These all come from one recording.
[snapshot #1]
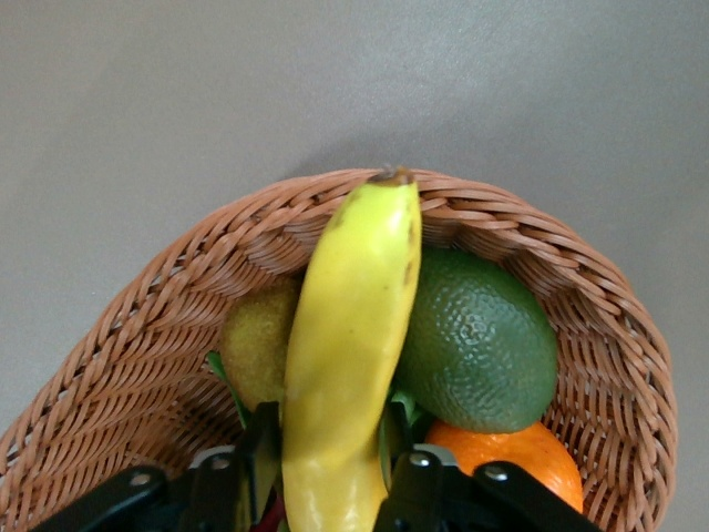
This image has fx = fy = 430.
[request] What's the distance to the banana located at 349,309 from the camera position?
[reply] Around 127 mm
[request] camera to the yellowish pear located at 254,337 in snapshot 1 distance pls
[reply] Around 171 mm
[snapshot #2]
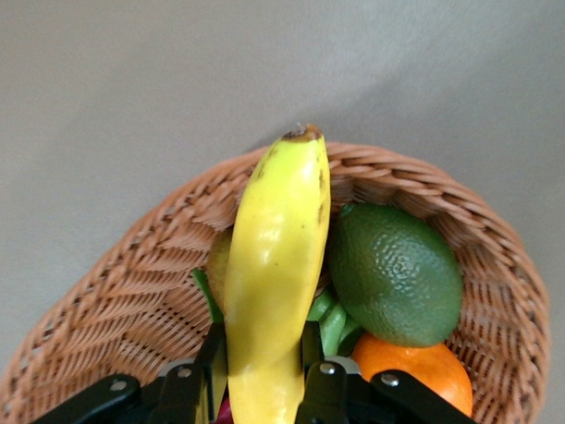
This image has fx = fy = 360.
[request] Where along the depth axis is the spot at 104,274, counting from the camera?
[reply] Around 192 mm
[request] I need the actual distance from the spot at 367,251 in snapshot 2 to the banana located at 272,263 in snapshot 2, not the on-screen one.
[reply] Around 63 mm
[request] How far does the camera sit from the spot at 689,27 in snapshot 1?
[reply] Around 200 mm
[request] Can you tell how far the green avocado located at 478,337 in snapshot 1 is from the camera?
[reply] Around 152 mm
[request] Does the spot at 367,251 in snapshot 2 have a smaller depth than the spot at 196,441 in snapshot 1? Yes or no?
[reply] Yes
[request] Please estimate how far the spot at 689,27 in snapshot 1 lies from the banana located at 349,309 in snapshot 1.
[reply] Around 214 mm
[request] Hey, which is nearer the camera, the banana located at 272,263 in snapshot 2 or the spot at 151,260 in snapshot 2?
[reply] The banana located at 272,263 in snapshot 2
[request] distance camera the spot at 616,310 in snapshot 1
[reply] Around 156 mm
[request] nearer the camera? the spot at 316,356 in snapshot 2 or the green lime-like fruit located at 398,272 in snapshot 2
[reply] The spot at 316,356 in snapshot 2
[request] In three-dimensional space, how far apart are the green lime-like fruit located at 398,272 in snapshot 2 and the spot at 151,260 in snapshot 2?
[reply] Around 129 mm
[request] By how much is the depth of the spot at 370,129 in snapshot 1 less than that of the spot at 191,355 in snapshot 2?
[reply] 44 mm
